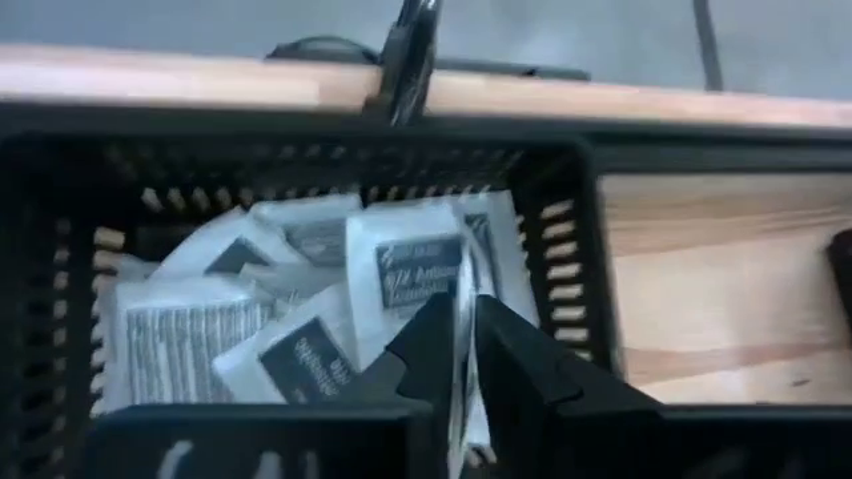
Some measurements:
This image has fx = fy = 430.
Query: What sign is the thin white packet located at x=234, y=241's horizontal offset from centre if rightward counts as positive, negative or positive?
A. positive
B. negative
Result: B.
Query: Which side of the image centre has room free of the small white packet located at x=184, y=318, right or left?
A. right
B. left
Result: A.
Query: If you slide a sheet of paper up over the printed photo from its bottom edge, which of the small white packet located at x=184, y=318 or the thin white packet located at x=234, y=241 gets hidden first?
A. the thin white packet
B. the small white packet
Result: B.
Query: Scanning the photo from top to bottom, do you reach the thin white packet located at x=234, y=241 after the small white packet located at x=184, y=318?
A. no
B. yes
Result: A.
